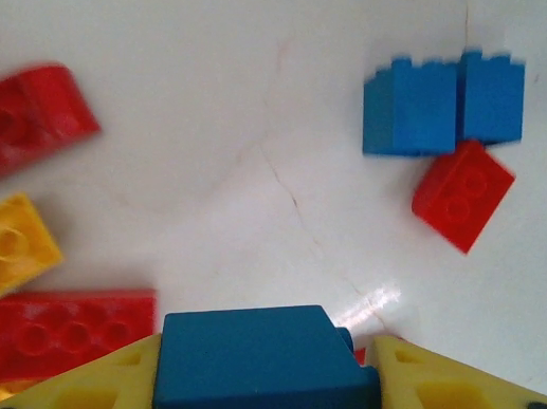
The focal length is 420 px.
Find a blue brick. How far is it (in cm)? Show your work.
Location: (258, 385)
Edges: (156, 383), (378, 383)
Apparent size = 378 − 156 = 222 px
Actual size ≈ 3.7 cm
Distance = focal length × actual size ÷ apparent size = 420 × 3.7 ÷ 222 = 7.0 cm
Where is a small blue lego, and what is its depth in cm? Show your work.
Location: (489, 81)
Edges: (488, 144), (492, 57)
Apparent size = √((492 − 488)² + (144 − 57)²) = 87 px
Actual size ≈ 4.0 cm
Distance = focal length × actual size ÷ apparent size = 420 × 4.0 ÷ 87 = 19.3 cm
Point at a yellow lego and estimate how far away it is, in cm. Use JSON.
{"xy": [2, 247], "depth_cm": 16.3}
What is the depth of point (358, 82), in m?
0.213
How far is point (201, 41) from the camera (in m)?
0.197
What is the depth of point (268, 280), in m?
0.205
